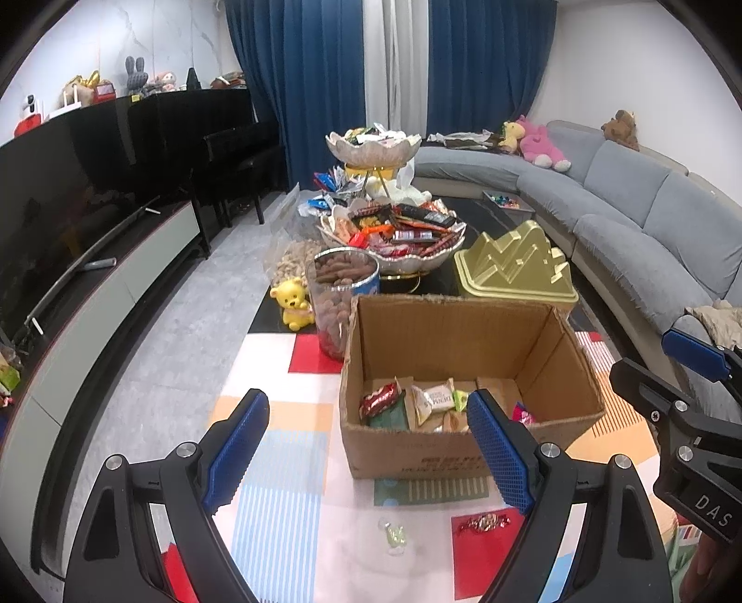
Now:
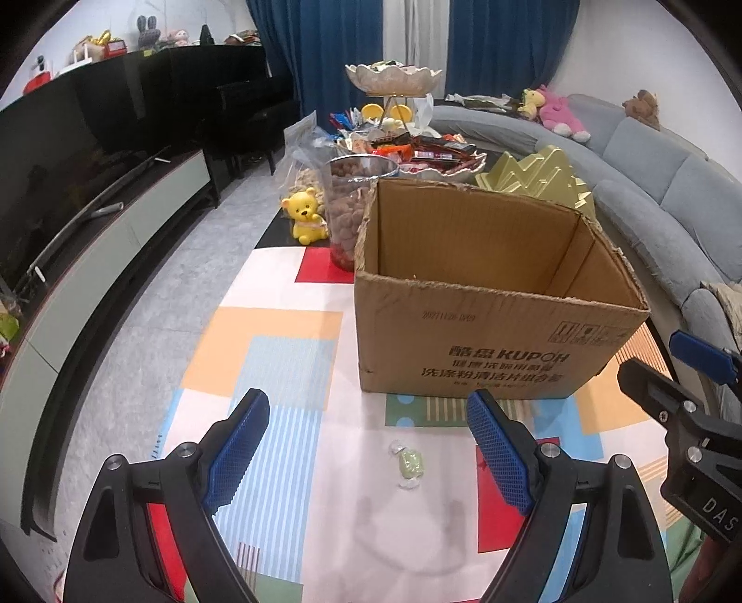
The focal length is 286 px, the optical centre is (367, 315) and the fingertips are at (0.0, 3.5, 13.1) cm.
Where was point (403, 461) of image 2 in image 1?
[389, 534]
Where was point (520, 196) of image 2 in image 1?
[493, 298]
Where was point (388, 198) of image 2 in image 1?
[368, 316]
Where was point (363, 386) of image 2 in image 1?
[354, 476]
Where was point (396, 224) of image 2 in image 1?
[376, 336]
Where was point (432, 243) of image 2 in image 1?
[411, 347]
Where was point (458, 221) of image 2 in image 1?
[434, 328]
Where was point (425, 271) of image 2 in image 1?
[406, 368]
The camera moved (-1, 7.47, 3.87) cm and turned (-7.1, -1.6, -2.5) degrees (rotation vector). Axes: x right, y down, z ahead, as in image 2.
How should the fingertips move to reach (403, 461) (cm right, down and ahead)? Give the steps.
Match in image 1: (389, 534)
Lens distortion: too large to triangulate
Depth ~ 21.7 cm
Right of the camera ~ 3.0 cm
Down from the camera ~ 12.4 cm
Offset = (right, down, depth) - fingertips = (3.0, 12.4, 21.7) - (0.0, 3.5, 13.1) = (3.0, 8.9, 8.6) cm
Is that point where the fingertips would close? no
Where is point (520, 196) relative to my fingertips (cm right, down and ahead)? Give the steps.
Match in image 1: (493, 298)
Lens distortion: too large to triangulate
Depth ~ 23.7 cm
Right of the camera ~ 15.2 cm
Down from the camera ~ -11.8 cm
Offset = (right, down, depth) - fingertips = (15.2, -11.8, 23.7) - (0.0, 3.5, 13.1) = (15.2, -15.3, 10.6) cm
Is that point where the fingertips would close? no
